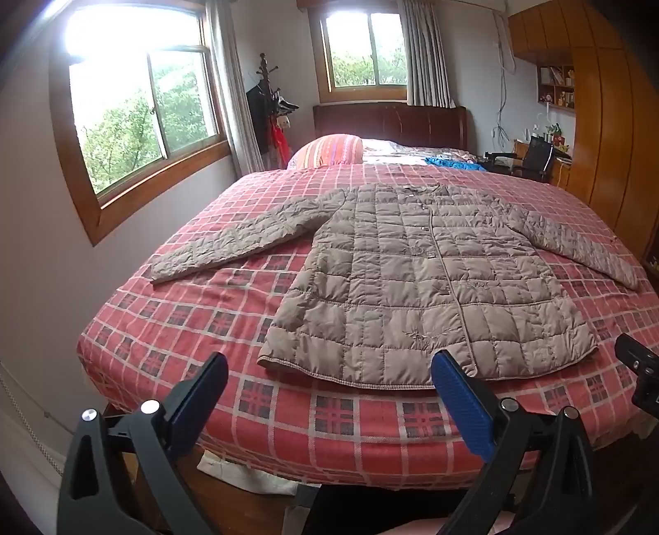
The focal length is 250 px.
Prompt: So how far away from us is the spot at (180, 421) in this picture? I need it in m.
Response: Approximately 0.064 m

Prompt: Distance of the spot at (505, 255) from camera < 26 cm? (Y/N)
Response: N

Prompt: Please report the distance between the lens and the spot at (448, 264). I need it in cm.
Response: Approximately 38.6 cm

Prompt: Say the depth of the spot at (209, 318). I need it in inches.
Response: Approximately 14.7 in

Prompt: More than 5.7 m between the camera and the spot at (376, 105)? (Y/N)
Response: N

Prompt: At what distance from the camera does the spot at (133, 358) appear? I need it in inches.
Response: Approximately 12.2 in

